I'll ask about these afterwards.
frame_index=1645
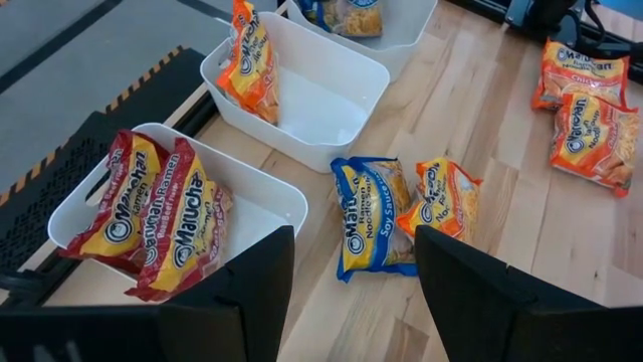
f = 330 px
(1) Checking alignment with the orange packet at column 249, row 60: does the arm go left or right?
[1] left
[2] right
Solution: [1] left
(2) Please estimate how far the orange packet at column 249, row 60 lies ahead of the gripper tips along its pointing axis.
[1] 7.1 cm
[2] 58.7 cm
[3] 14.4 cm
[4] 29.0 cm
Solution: [4] 29.0 cm
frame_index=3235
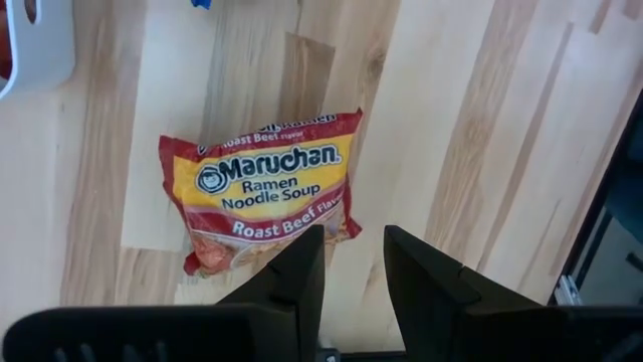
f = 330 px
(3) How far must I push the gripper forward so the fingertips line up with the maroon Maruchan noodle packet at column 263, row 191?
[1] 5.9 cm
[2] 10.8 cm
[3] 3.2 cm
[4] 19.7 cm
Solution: [2] 10.8 cm
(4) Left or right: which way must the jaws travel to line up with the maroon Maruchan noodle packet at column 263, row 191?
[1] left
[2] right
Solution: [1] left
